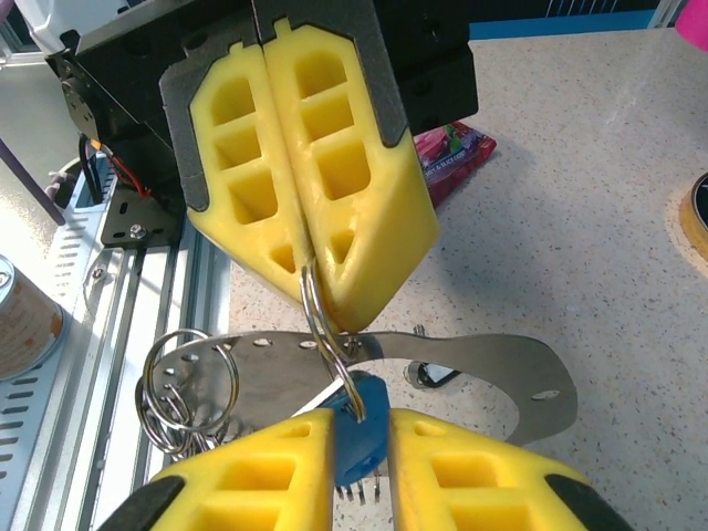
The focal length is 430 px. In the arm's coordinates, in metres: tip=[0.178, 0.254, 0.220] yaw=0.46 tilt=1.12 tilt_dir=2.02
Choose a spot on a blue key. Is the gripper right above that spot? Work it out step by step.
Blue key: at (360, 445)
Where the gripper would land: (361, 443)
Gap right in the image ≈ 0.000 m
Gap up in the image ≈ 0.000 m
Image right, in the arm's axes = (cos(yaw), sin(yaw)) = (cos(0.46), sin(0.46)) = (0.896, 0.444)
Image up, in the arm's axes = (-sin(yaw), cos(yaw)) = (-0.444, 0.896)
Move = gap right * image right + gap up * image up = 0.000 * (0.896, 0.444) + 0.000 * (-0.444, 0.896) = (0.000, 0.000) m
Goal = tip + move = (0.178, 0.254) + (0.000, 0.000) = (0.178, 0.254) m
Distance to move = sqrt(0.000^2 + 0.000^2) = 0.000 m
Lined up (within 0.02 m)? 0.000 < 0.02, so yes
